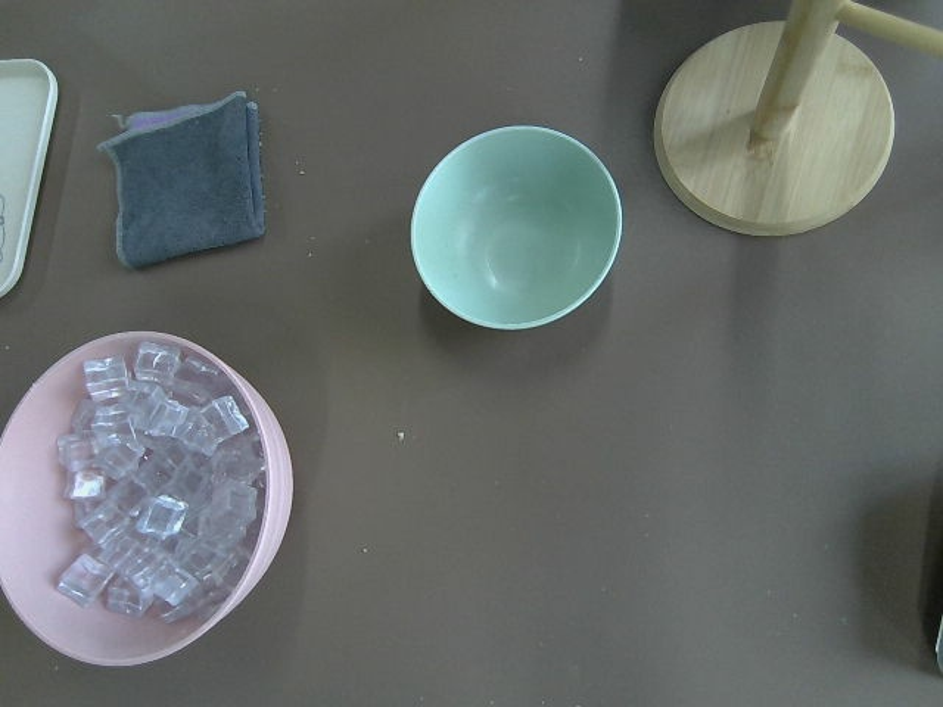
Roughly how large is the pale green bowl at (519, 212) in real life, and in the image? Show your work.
True size ≈ 13.4 cm
Edge pixels: (411, 228), (621, 228)
Size in pixels = 621 - 411 = 210 px
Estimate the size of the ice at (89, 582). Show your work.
True size ≈ 2.6 cm
Edge pixels: (68, 568), (101, 590)
Size in pixels = √((101 - 68)² + (590 - 568)²) = 40 px
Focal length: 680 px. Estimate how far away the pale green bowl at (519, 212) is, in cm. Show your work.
Distance from the camera = focal length × true size / size in pixels = 680 × 13.4 / 210 = 43.4 cm
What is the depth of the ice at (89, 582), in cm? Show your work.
Distance from the camera = focal length × true size / size in pixels = 680 × 2.6 / 40 = 44.2 cm
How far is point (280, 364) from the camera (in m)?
0.511
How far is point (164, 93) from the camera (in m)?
0.578
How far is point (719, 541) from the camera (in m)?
0.426
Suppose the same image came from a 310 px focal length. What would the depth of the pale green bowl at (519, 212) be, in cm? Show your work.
Distance from the camera = focal length × true size / size in pixels = 310 × 13.4 / 210 = 19.8 cm
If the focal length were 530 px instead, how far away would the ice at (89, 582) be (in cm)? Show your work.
Distance from the camera = focal length × true size / size in pixels = 530 × 2.6 / 40 = 34.5 cm
